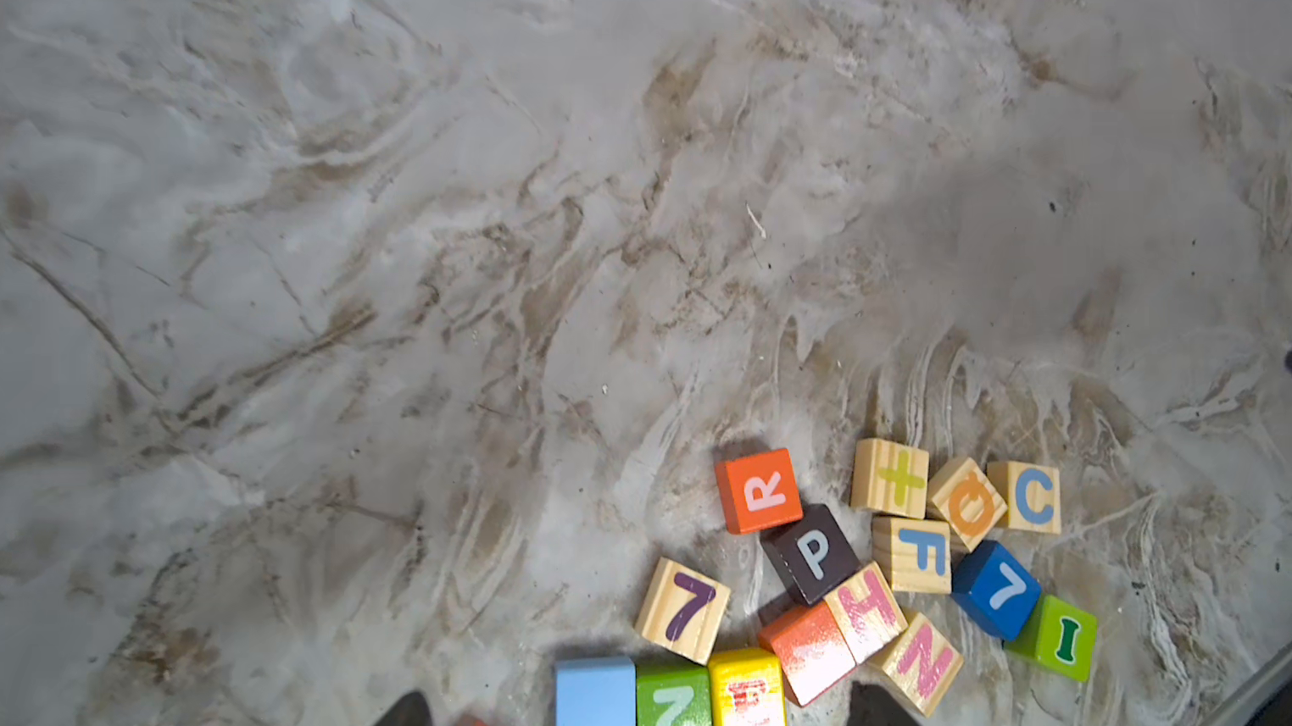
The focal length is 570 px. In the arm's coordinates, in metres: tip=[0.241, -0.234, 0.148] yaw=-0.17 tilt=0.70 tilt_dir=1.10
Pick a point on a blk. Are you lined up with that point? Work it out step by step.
Blk: at (808, 651)
Going straight down, the gripper lands at: (561, 599)
Offset right in the picture ≈ 0.100 m
Offset up in the picture ≈ -0.020 m
Picture right, in the arm's axes = (cos(yaw), sin(yaw)) = (cos(-0.17), sin(-0.17)) = (0.986, -0.169)
Picture up, in the arm's axes = (-sin(yaw), cos(yaw)) = (0.169, 0.986)
Move = offset right × picture right + offset up × picture up = 0.100 × (0.986, -0.169) + (-0.020) × (0.169, 0.986) = (0.095, -0.037) m
Goal = tip + move = (0.241, -0.234) + (0.095, -0.037) = (0.336, -0.271) m
Length of the move = √(0.095² + (-0.037)²) = 0.102 m
Lined up (within 0.02 m)? 0.102 ≥ 0.02, so no
